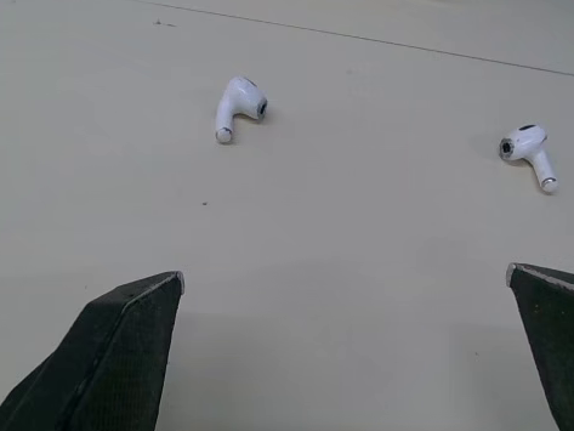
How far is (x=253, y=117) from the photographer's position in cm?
19.2

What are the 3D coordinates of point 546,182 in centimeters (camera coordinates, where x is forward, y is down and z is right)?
(18.3, -1.3, 10.3)

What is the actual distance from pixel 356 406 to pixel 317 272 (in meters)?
0.041

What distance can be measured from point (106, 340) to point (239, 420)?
4.3 cm

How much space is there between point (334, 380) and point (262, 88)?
0.466ft

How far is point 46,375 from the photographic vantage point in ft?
0.206

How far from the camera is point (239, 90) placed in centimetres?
18.9

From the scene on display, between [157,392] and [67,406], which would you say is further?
[157,392]

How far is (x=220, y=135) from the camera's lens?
0.584 feet

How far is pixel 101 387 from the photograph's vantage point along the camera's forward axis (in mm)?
64

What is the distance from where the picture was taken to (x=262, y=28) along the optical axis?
0.259 meters

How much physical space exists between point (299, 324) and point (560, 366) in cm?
6.2

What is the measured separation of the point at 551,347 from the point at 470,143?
134 millimetres

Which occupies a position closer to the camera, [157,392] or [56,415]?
[56,415]

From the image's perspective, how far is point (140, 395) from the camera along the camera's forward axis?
7.6 centimetres

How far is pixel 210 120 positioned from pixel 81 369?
13.9 centimetres

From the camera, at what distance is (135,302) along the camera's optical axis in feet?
0.257

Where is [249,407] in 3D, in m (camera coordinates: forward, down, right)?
(0.102, 0.042, -0.008)

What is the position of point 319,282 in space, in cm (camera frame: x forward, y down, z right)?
(13.4, 1.9, 0.9)

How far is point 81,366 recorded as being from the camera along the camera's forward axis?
64 mm
